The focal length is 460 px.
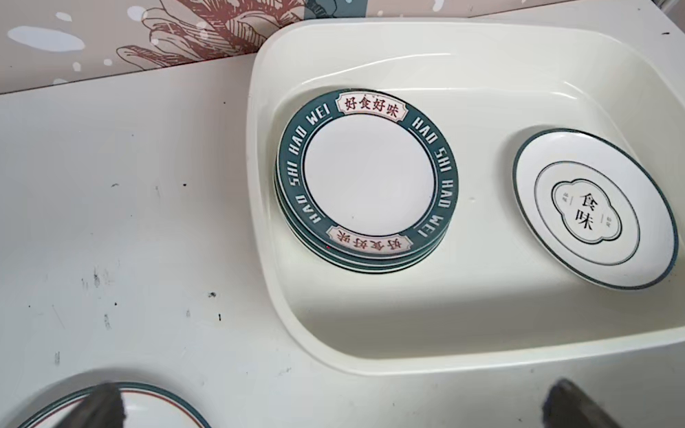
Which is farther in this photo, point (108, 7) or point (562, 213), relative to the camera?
point (562, 213)

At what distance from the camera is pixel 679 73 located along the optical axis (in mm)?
666

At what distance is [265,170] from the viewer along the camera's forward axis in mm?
413

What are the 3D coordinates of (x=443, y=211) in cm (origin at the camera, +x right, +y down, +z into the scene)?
(9.5, -0.5, 45.1)

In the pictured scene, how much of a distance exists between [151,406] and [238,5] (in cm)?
37.7

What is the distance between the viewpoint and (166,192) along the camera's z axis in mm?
446

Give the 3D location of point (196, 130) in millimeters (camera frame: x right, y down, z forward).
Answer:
(-155, -84, 481)

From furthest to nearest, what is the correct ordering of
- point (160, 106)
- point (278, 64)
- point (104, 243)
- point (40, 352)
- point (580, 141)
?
point (580, 141) > point (160, 106) > point (278, 64) > point (104, 243) > point (40, 352)

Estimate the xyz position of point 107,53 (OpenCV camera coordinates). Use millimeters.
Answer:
(-256, -165, 481)

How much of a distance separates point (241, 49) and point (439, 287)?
34.6 centimetres

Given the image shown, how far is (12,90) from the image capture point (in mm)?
473

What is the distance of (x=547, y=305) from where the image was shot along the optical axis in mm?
463

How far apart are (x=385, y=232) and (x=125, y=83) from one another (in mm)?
319

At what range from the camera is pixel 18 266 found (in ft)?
1.292

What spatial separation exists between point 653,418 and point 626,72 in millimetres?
341

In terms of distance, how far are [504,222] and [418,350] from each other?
0.534ft

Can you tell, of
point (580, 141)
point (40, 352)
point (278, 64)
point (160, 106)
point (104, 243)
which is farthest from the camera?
point (580, 141)

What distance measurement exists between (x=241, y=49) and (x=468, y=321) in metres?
0.382

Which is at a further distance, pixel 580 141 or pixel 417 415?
pixel 580 141

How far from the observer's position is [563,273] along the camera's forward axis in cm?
48.2

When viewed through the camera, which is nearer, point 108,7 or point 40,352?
point 40,352

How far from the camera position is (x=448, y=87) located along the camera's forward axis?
555 mm

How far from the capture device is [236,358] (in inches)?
15.57
